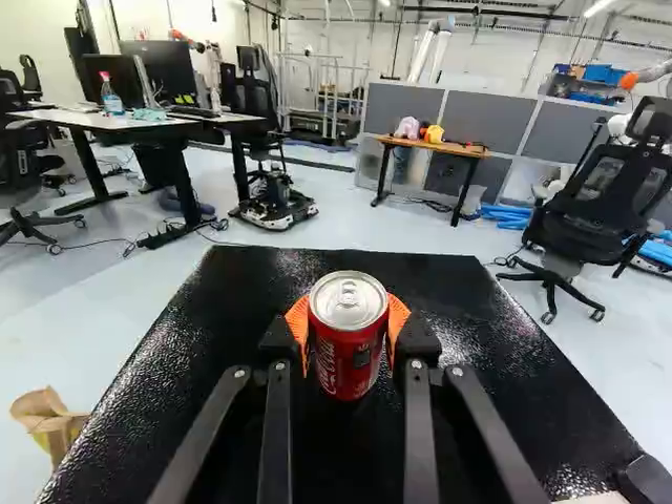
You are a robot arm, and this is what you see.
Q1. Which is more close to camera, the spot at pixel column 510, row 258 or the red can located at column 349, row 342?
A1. the red can located at column 349, row 342

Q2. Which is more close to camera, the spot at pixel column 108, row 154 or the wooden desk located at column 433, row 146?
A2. the wooden desk located at column 433, row 146

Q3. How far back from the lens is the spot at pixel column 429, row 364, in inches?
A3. 5.3 inches

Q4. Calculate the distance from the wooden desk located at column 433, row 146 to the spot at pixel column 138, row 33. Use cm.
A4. 691.2 centimetres

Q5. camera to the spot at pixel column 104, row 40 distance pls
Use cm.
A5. 455.9 centimetres

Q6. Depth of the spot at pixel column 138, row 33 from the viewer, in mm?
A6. 4988 millimetres

